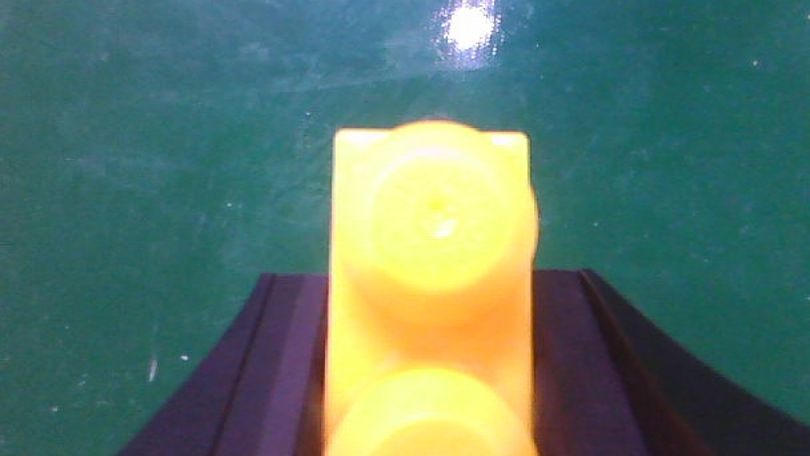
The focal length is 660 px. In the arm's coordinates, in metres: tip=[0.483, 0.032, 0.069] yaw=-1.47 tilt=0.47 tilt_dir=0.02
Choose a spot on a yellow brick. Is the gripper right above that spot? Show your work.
Yellow brick: at (432, 287)
Spot straight below the gripper: (426, 311)
Error right in the picture ≈ -0.002 m
Error up in the picture ≈ 0.008 m
Picture right, in the arm's axes = (cos(yaw), sin(yaw)) = (cos(-1.47), sin(-1.47)) = (0.101, -0.995)
Picture up, in the arm's axes = (-sin(yaw), cos(yaw)) = (0.995, 0.101)
Move = error right × picture right + error up × picture up = -0.002 × (0.101, -0.995) + 0.008 × (0.995, 0.101) = (0.008, 0.003) m
New position = tip + move = (0.483, 0.032) + (0.008, 0.003) = (0.491, 0.035) m
Length of the move = √(0.008² + 0.003²) = 0.009 m
Lined up (within 0.02 m)? 0.009 < 0.02, so yes
